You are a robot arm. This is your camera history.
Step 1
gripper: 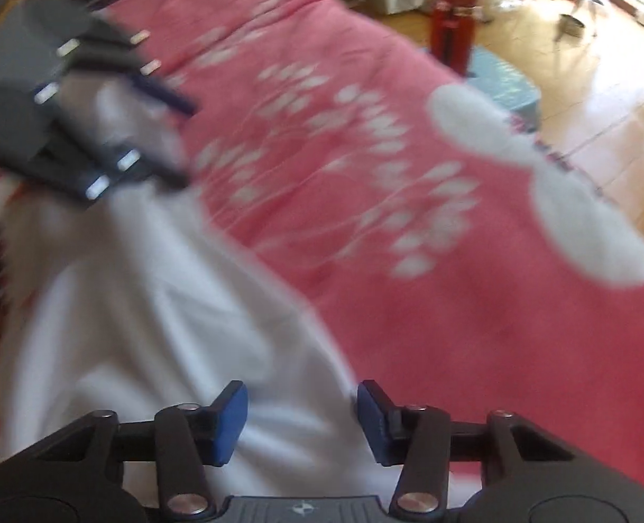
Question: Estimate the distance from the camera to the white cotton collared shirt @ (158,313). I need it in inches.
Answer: Approximately 5.8 inches.

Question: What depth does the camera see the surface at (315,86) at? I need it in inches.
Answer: Approximately 9.7 inches.

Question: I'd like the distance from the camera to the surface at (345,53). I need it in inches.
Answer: Approximately 10.6 inches.

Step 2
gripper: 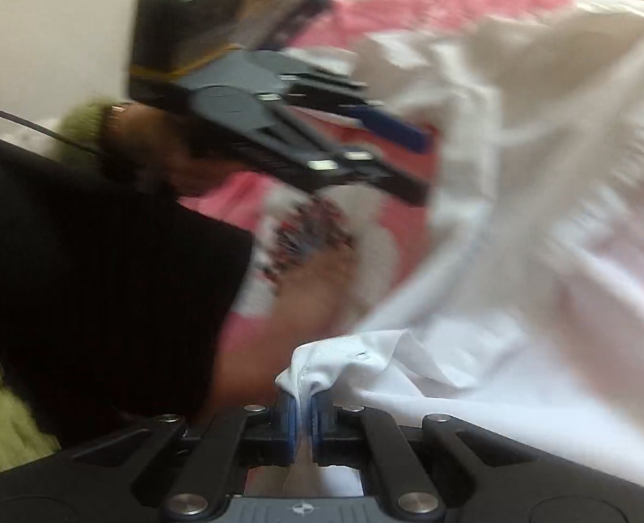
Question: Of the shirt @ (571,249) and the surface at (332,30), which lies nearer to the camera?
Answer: The shirt @ (571,249).

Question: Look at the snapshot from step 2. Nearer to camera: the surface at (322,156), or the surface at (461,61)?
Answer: The surface at (322,156).

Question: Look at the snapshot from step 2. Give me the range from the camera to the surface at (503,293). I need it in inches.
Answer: Approximately 8.6 inches.

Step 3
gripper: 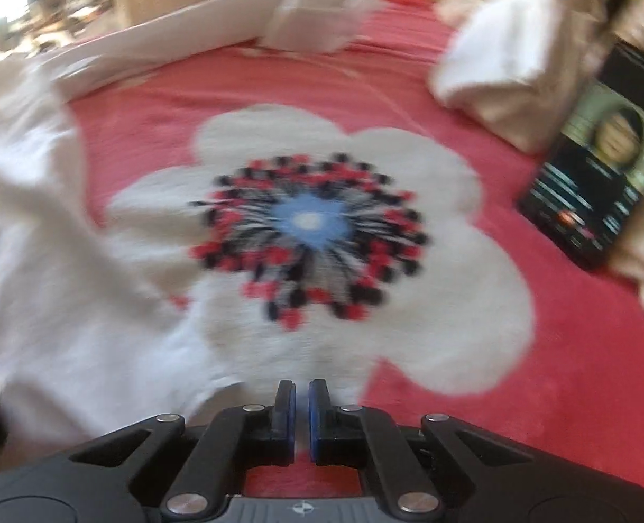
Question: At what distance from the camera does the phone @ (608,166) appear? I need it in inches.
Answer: Approximately 9.1 inches.

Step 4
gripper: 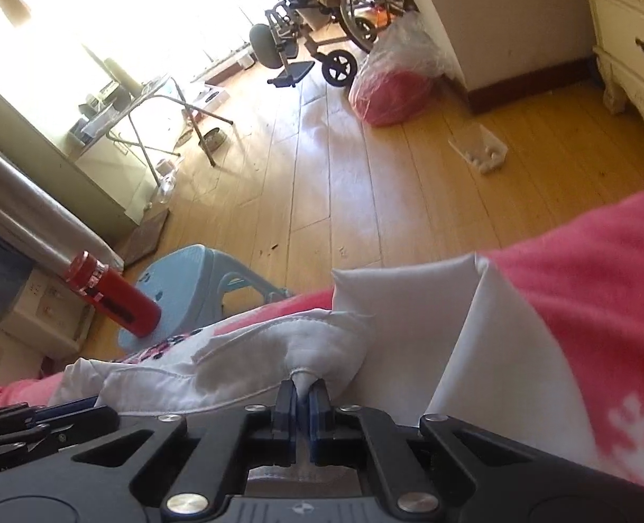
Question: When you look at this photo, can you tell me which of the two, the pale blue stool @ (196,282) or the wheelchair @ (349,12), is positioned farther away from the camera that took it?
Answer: The wheelchair.

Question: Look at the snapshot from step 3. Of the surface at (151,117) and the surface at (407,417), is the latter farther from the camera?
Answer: No.

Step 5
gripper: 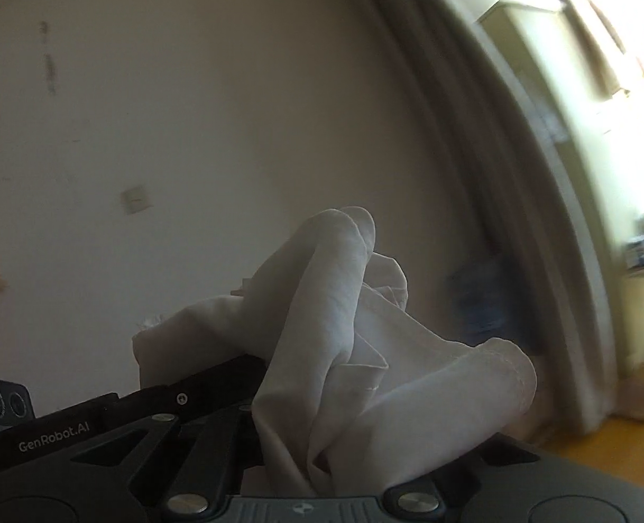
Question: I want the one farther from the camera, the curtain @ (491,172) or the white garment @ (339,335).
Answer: The curtain.

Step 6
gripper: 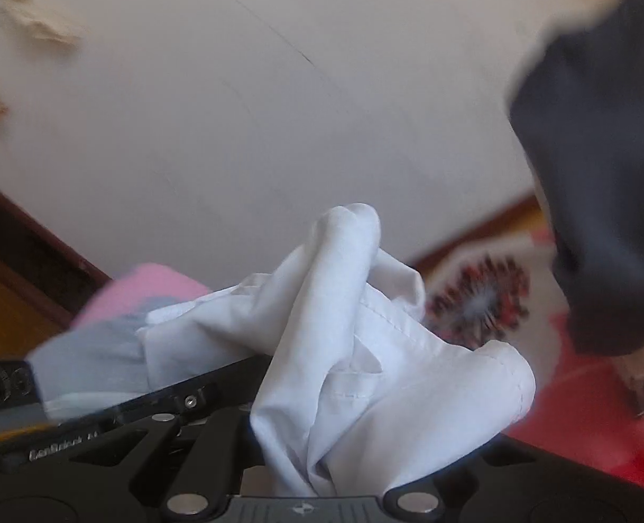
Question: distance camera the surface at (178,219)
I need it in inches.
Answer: Approximately 47.9 inches.

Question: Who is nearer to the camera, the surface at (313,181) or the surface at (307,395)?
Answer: The surface at (307,395).

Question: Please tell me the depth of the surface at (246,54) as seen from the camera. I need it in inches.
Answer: Approximately 32.5 inches.

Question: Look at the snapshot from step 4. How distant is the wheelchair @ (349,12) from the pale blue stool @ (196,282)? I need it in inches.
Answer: Approximately 43.0 inches.

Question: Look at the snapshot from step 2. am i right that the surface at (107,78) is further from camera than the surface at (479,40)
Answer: Yes.

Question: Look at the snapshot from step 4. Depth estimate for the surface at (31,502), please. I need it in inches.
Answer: Approximately 1.7 inches.

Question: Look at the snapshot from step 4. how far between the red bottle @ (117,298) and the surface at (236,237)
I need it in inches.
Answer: Approximately 24.9 inches.

